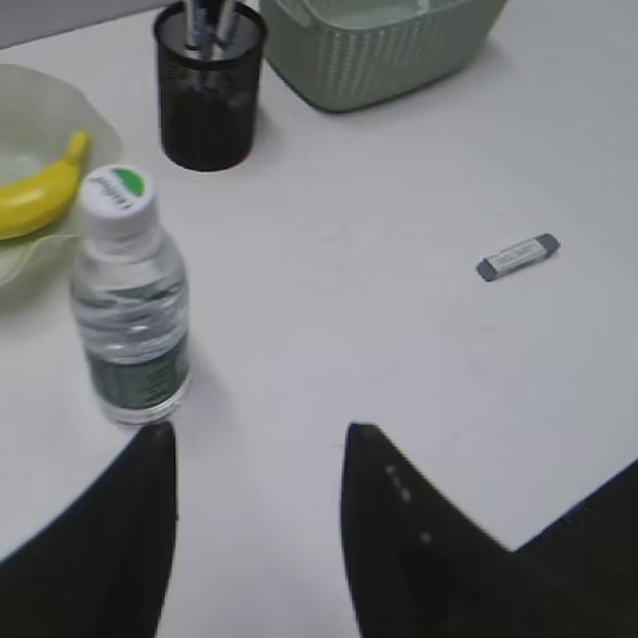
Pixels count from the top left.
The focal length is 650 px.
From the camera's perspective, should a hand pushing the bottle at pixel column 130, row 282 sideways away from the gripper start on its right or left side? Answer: right
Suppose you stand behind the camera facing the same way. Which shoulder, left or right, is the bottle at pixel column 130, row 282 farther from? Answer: right
